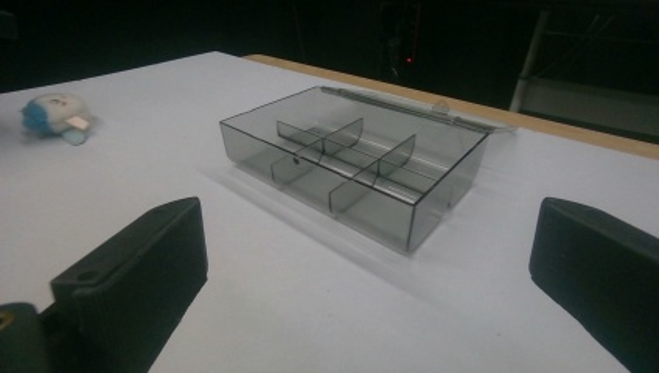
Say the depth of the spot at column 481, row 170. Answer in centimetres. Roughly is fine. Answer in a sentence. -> From the viewpoint of this photo, the spot at column 481, row 170 is 30cm away.
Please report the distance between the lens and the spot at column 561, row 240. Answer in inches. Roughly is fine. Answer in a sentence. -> The spot at column 561, row 240 has a depth from the camera of 3in.
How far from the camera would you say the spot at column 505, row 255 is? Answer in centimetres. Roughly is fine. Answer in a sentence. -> The depth of the spot at column 505, row 255 is 21cm.
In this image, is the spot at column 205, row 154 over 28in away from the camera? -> no
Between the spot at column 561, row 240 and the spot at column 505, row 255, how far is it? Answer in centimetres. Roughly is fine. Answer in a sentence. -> The Euclidean distance from the spot at column 505, row 255 to the spot at column 561, row 240 measures 16cm.
